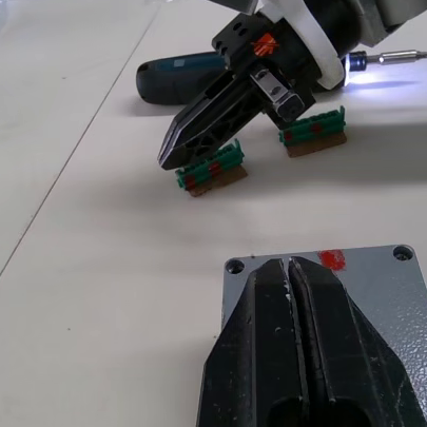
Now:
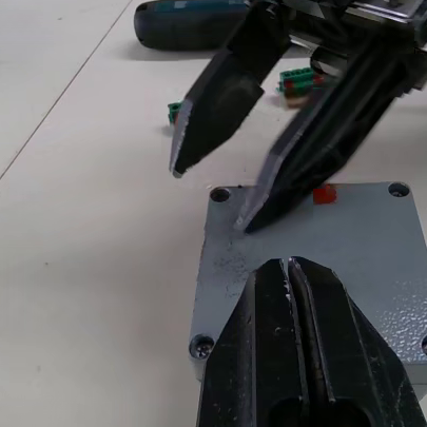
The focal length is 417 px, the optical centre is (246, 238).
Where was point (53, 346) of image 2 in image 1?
[81, 415]
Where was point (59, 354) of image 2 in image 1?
[88, 423]
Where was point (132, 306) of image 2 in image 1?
[155, 370]
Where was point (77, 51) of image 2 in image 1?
[82, 110]
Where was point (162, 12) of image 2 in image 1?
[163, 71]
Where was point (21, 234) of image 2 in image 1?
[42, 301]
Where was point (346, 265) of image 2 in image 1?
hidden
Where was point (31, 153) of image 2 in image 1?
[45, 217]
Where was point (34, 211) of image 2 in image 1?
[53, 276]
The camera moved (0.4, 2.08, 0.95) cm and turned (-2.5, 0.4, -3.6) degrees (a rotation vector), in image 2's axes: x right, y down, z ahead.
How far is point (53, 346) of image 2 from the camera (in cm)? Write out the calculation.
In image 1: (81, 415)
Lens distortion: small
Without the rotation = (81, 415) rotated by (2.5, -0.4, 3.6) degrees = (70, 384)
Disparity in y = 384 - 346 = 38 px
Pixels from centre = 384 - 238 = 146 px
Depth = (focal length * move down - pixels from centre * move ahead) / disparity = (417 * 2.08 - 146 * 0.95) / 38 = (867.36 - 138.7) / 38 = 728.66 / 38 = 19.2 cm
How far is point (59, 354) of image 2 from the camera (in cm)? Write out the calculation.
In image 1: (88, 423)
Lens distortion: small
Without the rotation = (88, 423) rotated by (2.5, -0.4, 3.6) degrees = (77, 392)
Disparity in y = 392 - 354 = 38 px
Pixels from centre = 392 - 238 = 154 px
Depth = (focal length * move down - pixels from centre * move ahead) / disparity = (417 * 2.08 - 154 * 0.95) / 38 = (867.36 - 146.3) / 38 = 721.06 / 38 = 19.0 cm
